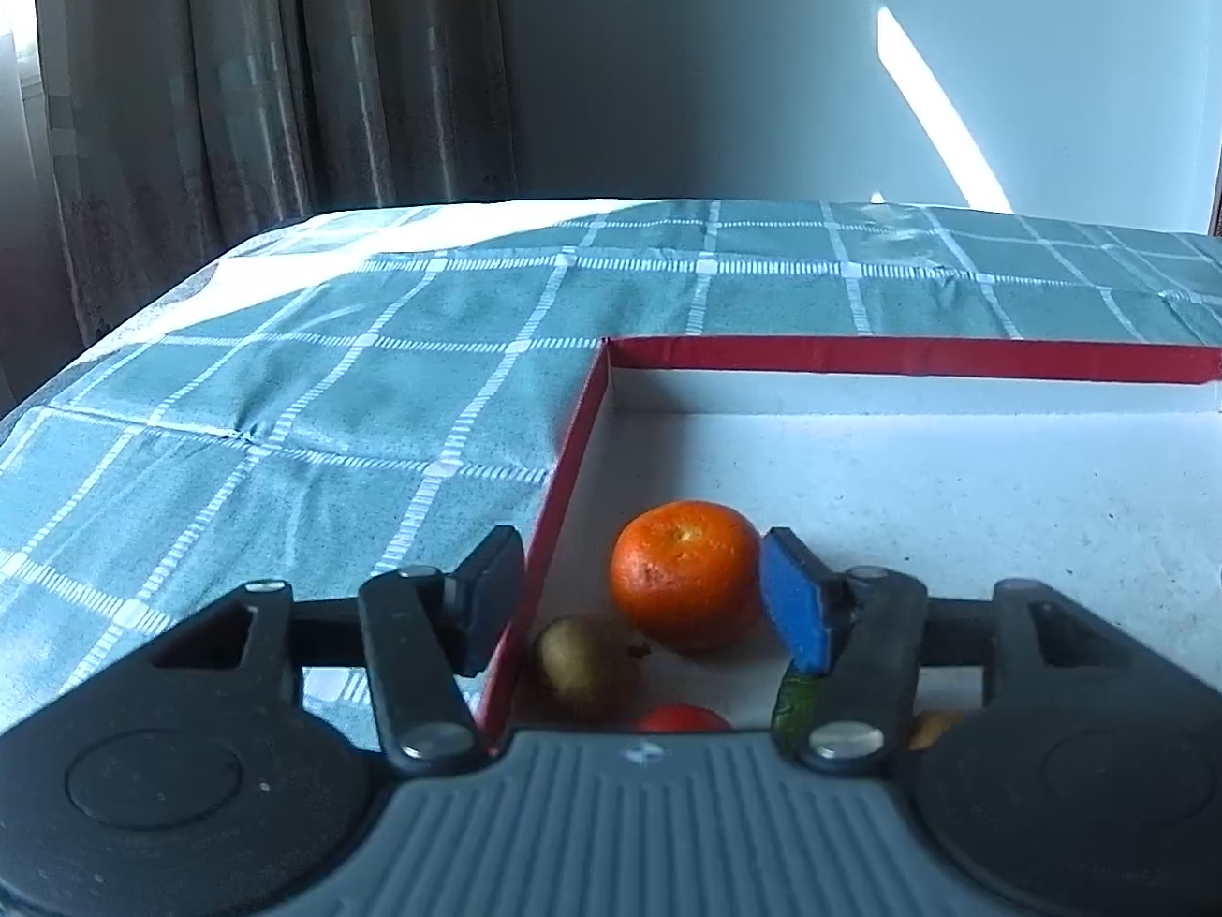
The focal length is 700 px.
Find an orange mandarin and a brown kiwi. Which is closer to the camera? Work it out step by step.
Orange mandarin: at (686, 574), depth ≈ 17.4 cm
Brown kiwi: at (582, 664), depth ≈ 15.3 cm
Compare the depths: 15.3 < 17.4
Closer to the camera: brown kiwi
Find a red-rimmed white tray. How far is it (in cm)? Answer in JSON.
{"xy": [907, 350], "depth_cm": 27.3}
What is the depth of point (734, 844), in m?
0.047
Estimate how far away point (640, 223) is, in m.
0.524
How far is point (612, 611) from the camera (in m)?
0.198
